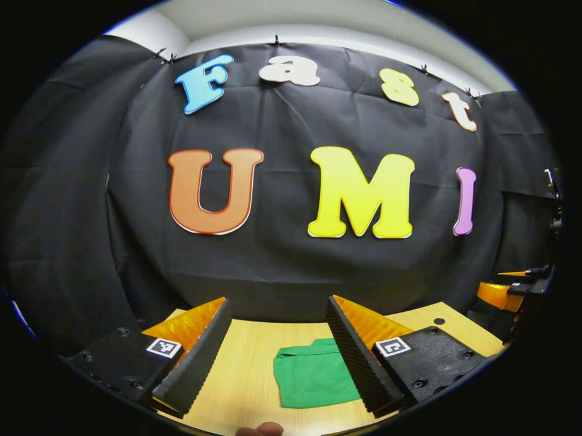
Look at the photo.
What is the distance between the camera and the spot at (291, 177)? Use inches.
20.9
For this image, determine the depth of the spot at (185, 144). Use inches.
20.3
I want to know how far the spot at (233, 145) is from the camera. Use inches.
20.7
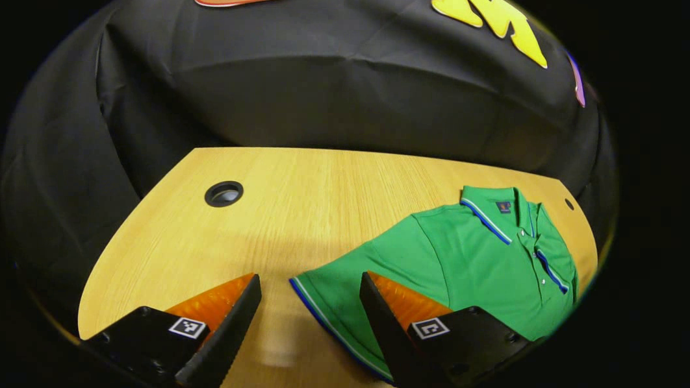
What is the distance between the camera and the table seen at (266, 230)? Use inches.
7.9
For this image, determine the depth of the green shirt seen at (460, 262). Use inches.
7.4
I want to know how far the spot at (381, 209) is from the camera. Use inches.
9.7
